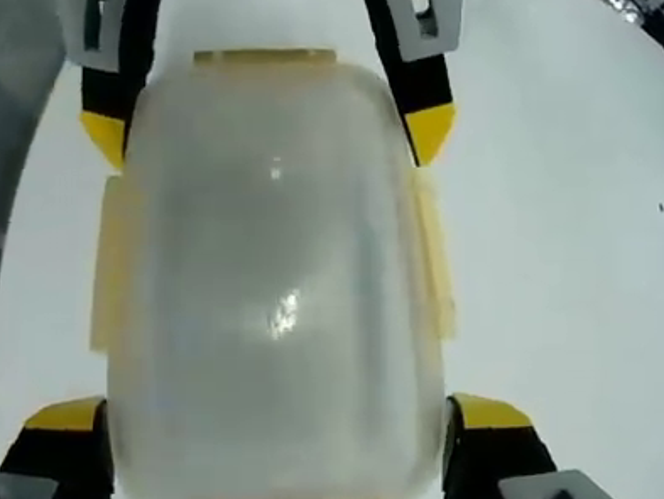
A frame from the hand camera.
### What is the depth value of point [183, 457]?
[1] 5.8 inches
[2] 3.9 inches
2

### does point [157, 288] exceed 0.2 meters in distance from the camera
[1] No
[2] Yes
1

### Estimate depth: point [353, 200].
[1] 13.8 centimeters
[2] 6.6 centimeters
1

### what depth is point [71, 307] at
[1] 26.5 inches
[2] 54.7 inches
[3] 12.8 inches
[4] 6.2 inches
4

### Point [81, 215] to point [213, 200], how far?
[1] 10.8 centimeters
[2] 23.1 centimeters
1

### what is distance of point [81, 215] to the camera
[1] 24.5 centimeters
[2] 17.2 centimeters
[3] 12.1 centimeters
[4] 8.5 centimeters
2

